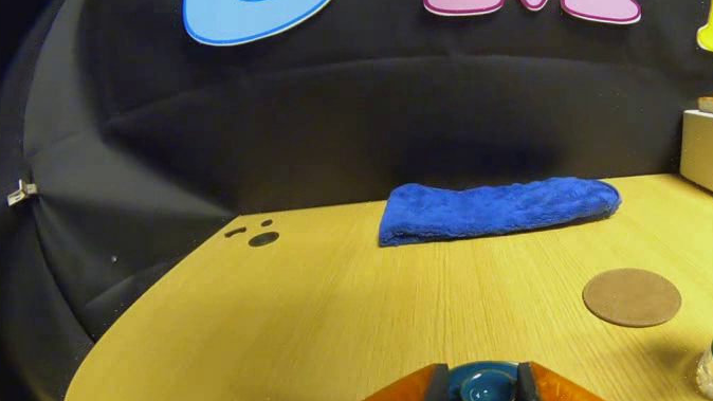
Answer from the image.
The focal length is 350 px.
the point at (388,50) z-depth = 49.6 centimeters
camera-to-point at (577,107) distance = 47.5 centimeters
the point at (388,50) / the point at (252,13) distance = 25.2 centimeters
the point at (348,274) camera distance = 42.2 centimeters
